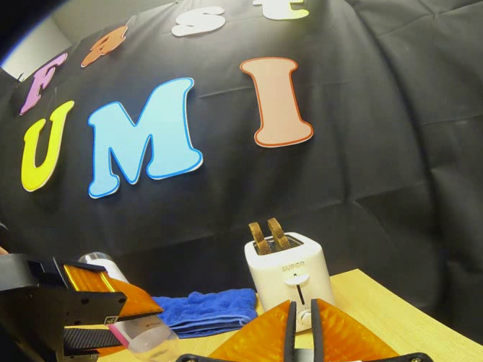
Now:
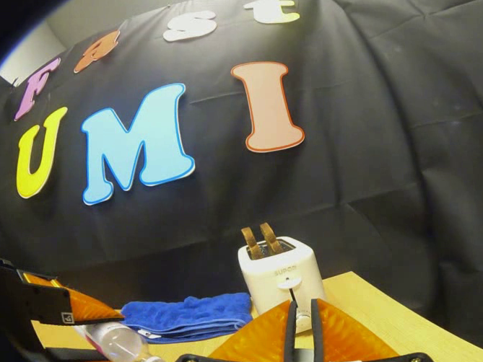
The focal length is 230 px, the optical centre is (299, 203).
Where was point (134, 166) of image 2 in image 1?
[141, 159]
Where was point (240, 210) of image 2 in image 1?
[247, 205]
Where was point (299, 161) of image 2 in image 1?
[308, 156]
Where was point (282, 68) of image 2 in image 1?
[291, 64]
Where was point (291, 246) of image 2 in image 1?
[299, 242]
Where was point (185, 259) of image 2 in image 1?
[191, 253]
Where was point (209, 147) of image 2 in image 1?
[217, 141]
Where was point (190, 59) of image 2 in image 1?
[198, 54]
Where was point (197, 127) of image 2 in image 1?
[205, 121]
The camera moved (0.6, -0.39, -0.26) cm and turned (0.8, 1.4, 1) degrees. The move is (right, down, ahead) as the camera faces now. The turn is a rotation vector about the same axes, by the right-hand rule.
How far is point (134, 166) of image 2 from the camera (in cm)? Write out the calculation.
Match in image 1: (141, 159)
Lens distortion: too large to triangulate
Depth by eye ~ 46.1 cm
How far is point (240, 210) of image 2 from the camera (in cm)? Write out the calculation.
Match in image 1: (247, 205)
Lens distortion: small
With the camera's turn undone = (247, 205) rotated by (-0.8, -1.4, -1) degrees = (241, 209)
Disparity in x = 241 - 240 = 1 px, too small to triangulate
Depth by eye ~ 54.8 cm
